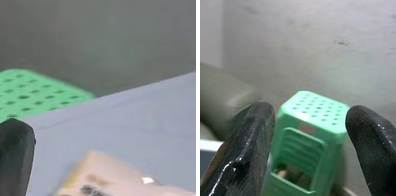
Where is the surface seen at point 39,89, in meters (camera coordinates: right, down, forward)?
(-0.137, -0.019, 0.761)

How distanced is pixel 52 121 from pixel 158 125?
0.404 feet

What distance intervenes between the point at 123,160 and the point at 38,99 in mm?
456

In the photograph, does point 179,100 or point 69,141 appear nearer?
point 69,141

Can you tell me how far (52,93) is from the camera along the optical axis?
75.6cm

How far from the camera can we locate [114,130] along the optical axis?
0.34 metres

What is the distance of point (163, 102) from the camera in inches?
17.15

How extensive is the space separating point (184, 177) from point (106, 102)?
152 millimetres

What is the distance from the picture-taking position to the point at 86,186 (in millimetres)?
228

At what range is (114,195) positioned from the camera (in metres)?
0.23

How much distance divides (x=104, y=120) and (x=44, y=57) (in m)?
0.63

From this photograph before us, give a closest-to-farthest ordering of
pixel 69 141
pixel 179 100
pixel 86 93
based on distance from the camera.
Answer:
pixel 69 141
pixel 179 100
pixel 86 93

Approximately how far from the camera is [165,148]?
12.78 inches

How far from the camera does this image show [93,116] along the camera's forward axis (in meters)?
0.35

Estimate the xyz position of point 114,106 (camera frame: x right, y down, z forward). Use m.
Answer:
(0.020, 0.010, 0.392)

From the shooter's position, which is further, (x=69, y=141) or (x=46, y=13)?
(x=46, y=13)

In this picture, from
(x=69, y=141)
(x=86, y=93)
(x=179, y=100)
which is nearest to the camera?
(x=69, y=141)

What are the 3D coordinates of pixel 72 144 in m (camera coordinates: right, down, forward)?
(-0.023, 0.042, 0.296)

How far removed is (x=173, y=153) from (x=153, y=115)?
0.08 meters

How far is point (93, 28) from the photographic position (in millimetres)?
835

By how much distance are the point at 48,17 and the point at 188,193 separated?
75.3 centimetres

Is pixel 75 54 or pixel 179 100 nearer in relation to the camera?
pixel 179 100

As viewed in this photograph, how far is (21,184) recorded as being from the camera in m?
0.09
